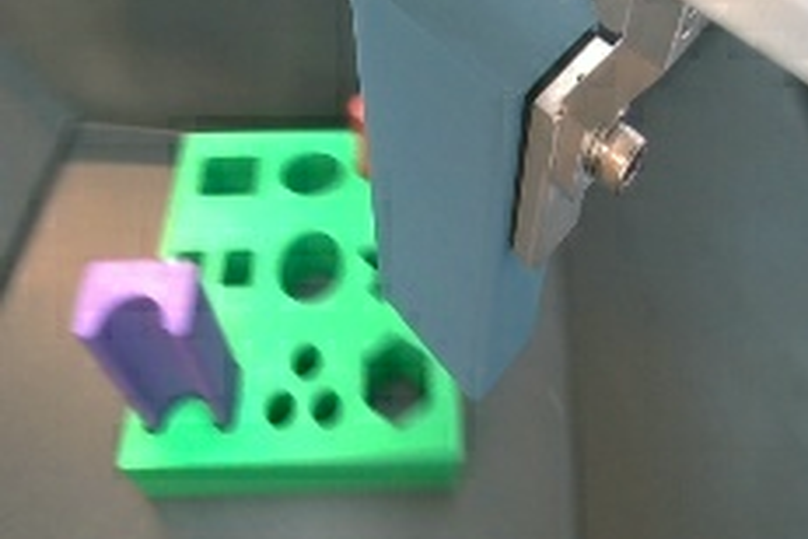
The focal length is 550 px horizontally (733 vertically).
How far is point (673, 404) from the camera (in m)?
0.379
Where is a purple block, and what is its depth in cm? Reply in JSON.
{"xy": [155, 299], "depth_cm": 30.1}
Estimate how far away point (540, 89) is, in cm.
11.0
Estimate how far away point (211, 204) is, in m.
0.456
